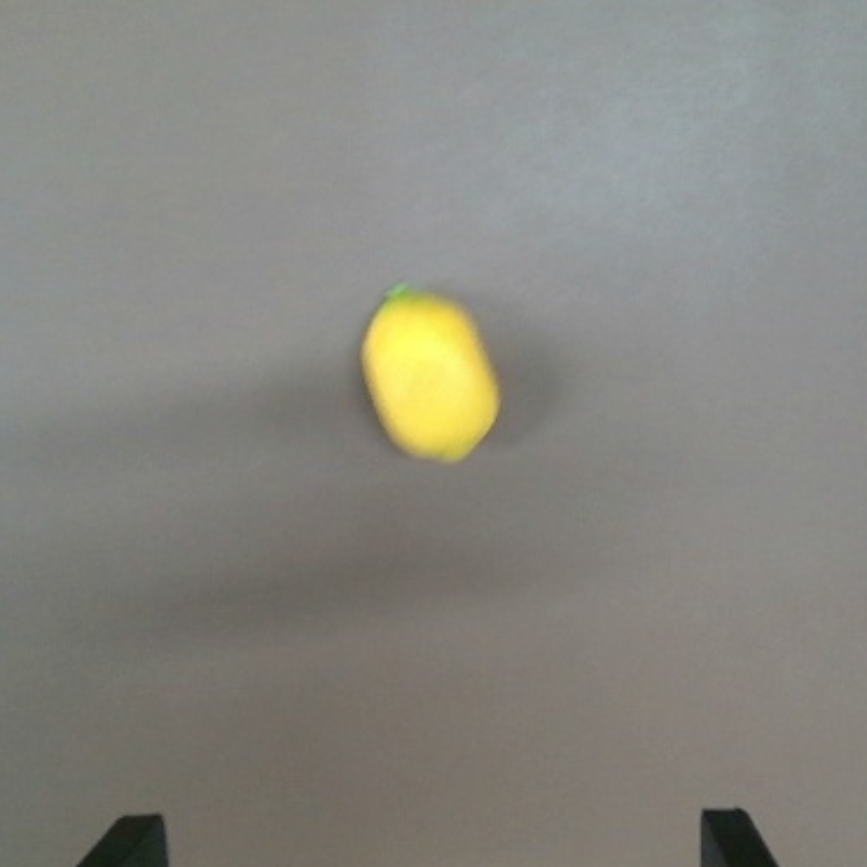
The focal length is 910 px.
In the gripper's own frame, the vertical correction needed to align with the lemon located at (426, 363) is 3.6 inches up.
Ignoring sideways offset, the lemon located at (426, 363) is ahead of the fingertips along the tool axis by 11.4 inches.
